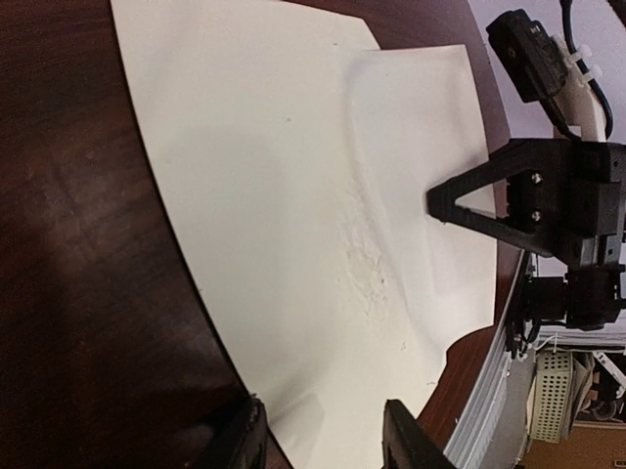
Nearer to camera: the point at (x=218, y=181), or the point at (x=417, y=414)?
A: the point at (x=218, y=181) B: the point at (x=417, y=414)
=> A: the point at (x=218, y=181)
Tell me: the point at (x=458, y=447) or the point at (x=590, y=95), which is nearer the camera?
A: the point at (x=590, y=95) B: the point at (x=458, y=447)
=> A: the point at (x=590, y=95)
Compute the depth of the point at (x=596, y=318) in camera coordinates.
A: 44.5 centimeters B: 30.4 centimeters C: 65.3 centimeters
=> B: 30.4 centimeters
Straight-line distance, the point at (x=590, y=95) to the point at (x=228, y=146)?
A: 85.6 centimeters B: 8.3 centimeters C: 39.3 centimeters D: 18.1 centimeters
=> D: 18.1 centimeters
